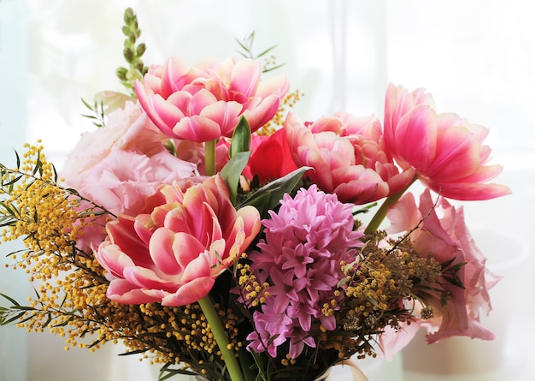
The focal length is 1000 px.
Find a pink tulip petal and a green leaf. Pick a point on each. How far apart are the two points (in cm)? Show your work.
Pink tulip petal: at (417, 138), depth ≈ 64.4 cm
Green leaf: at (274, 191), depth ≈ 60.8 cm
Difference across the image ≈ 9.8 cm
Depth difference = 64.4 - 60.8 = 3.6 cm
Distance = sqrt(difference across the image^2 + depth difference^2) = sqrt(9.8^2 + 3.6^2) = 10.4 cm
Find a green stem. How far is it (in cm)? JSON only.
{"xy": [385, 209], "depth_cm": 68.0}
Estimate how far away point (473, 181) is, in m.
0.66
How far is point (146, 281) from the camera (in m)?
0.55
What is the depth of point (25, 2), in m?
0.93
